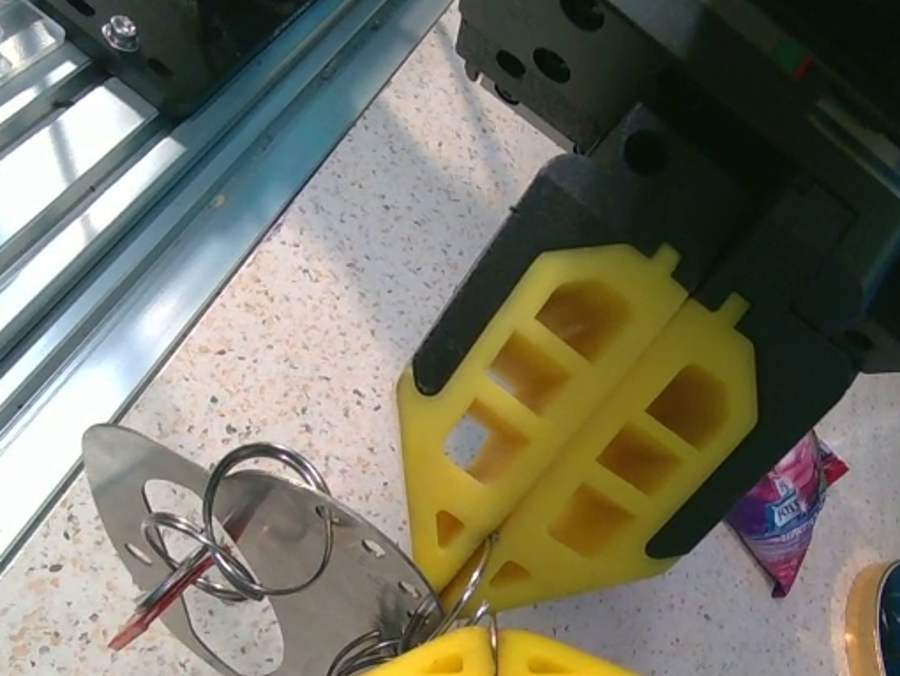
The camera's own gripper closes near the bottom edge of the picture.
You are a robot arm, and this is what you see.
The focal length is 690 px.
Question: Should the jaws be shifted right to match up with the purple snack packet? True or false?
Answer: True

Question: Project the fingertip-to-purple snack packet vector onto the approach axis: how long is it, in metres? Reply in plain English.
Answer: The forward offset of the purple snack packet from the gripper's fingertips along the approach axis is 0.266m.

